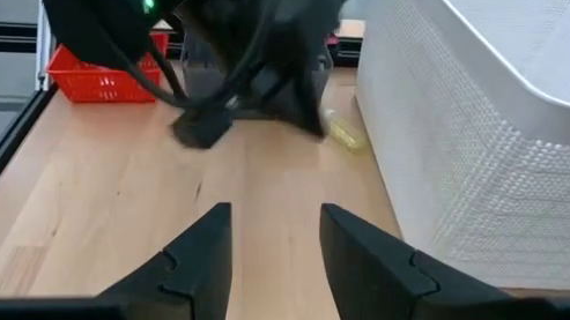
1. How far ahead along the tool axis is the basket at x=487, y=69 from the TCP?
5.4 inches
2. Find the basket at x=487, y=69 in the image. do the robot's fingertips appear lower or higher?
lower
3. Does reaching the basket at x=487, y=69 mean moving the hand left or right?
right
